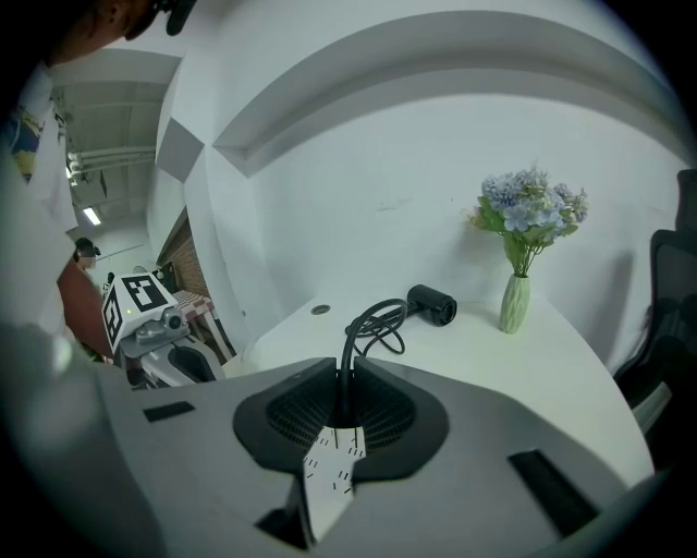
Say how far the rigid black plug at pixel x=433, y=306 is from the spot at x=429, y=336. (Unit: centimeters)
Roughly 6.8 centimeters.

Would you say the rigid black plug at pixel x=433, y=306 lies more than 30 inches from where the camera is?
No.

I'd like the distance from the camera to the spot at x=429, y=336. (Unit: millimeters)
Roughly 339 millimeters.

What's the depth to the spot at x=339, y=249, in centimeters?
Roughly 55.1 centimeters.

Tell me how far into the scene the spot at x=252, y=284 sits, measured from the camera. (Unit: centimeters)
Roughly 67.9 centimeters.

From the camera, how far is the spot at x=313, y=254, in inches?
Roughly 23.8 inches.

